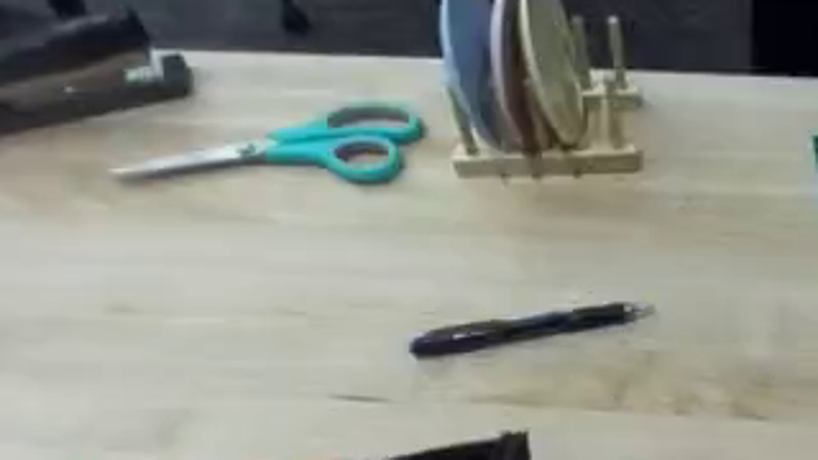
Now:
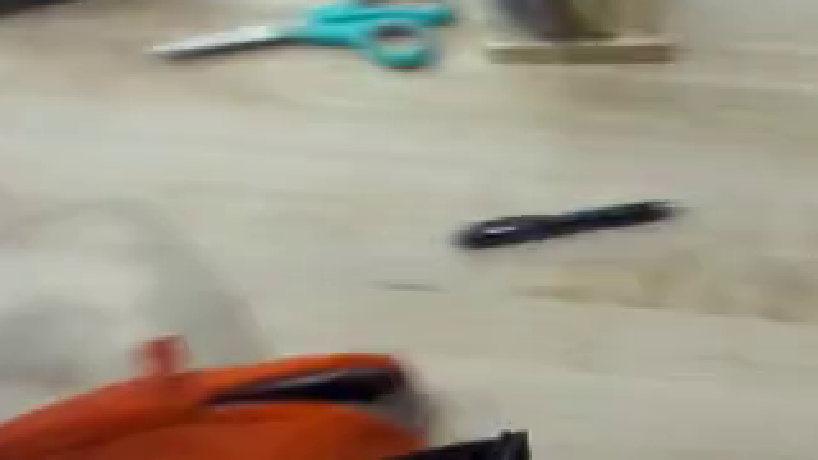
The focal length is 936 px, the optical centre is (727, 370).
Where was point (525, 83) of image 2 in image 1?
[492, 195]
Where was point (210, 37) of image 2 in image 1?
[174, 158]
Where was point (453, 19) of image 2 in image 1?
[421, 137]
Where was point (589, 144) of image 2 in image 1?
[553, 251]
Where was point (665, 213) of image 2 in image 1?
[630, 315]
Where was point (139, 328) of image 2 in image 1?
[74, 448]
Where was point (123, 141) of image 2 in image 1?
[77, 261]
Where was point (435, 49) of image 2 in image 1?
[402, 166]
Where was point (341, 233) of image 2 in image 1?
[295, 345]
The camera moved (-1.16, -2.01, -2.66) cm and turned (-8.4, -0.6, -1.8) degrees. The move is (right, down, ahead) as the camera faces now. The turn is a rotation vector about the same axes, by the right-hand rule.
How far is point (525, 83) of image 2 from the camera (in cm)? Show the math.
Match in image 1: (492, 195)
Lens distortion: small
With the camera's turn undone = (492, 195) rotated by (8.4, 0.6, 1.8) degrees = (501, 41)
Parallax in y = 41 - 83 = -42 px
Pixels from centre = 41 - 370 = -329 px
Depth = (focal length * move down - pixels from centre * move ahead) / parallax = (936 * (-2.01) - (-329) * (-2.66)) / (-42) = (-1881.36 - 875.14) / (-42) = -2756.5 / (-42) = 65.6 cm
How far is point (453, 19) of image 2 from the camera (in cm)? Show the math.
Match in image 1: (421, 137)
Lens distortion: small
With the camera's turn undone = (421, 137) rotated by (8.4, 0.6, 1.8) degrees = (427, -24)
Parallax in y = -24 - 19 = -43 px
Pixels from centre = -24 - 370 = -394 px
Depth = (focal length * move down - pixels from centre * move ahead) / parallax = (936 * (-2.01) - (-394) * (-2.66)) / (-43) = (-1881.36 - 1048.04) / (-43) = -2929.4 / (-43) = 68.1 cm
